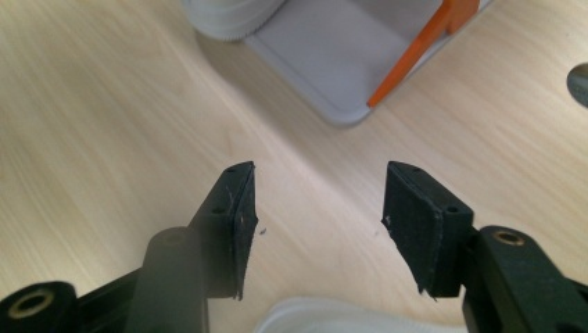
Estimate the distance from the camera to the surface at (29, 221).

~25.9 cm

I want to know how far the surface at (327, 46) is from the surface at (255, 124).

~10.2 cm

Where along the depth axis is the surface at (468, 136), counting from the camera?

~26.1 cm

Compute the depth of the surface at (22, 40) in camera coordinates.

~31.2 cm

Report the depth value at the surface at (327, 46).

~28.6 cm

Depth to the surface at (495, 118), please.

~26.4 cm

